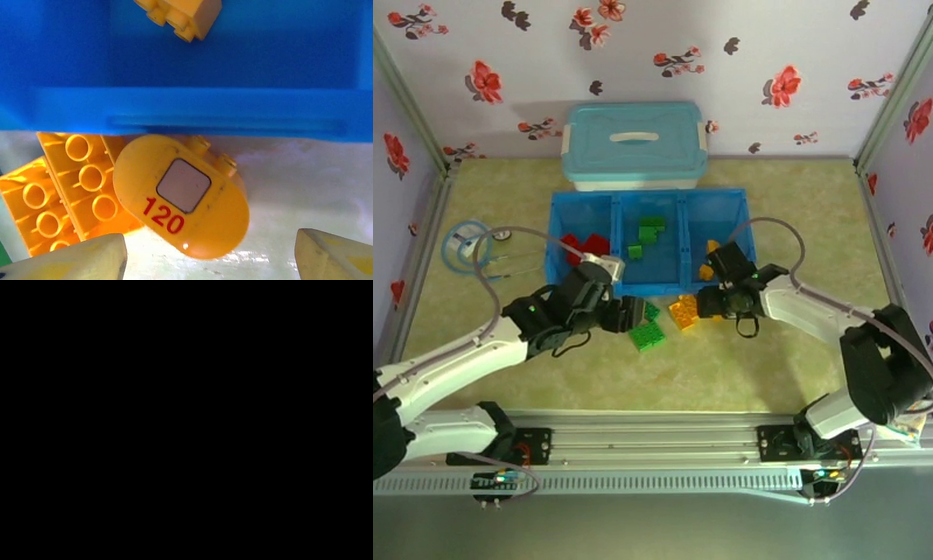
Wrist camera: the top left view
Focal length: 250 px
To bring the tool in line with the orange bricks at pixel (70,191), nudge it left.
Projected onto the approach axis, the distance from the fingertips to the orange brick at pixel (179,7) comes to 0.04 m.
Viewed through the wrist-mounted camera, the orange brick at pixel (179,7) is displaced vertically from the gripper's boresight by 0.08 m up.
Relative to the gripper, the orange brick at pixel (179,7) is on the left.
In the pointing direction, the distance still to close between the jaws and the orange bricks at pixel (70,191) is 0.03 m.
